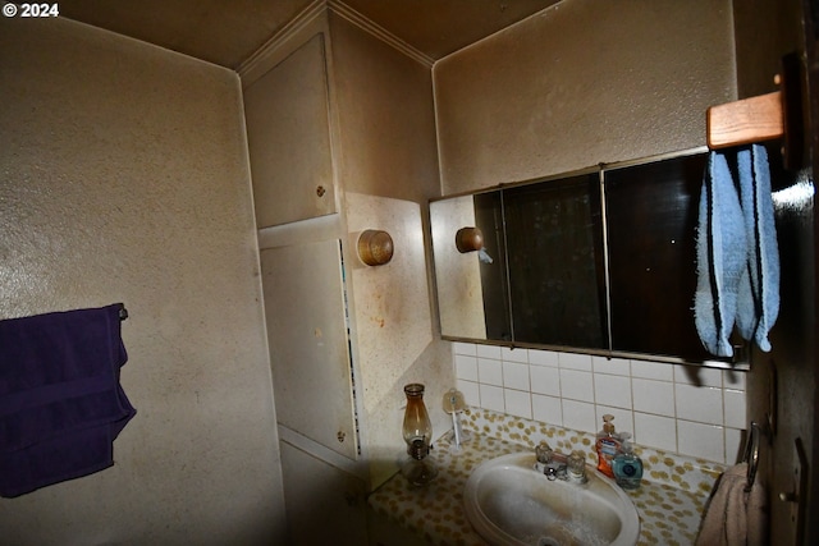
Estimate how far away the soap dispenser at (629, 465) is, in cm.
94.4
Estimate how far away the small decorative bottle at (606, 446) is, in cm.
99.8
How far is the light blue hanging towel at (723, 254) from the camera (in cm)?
48.0
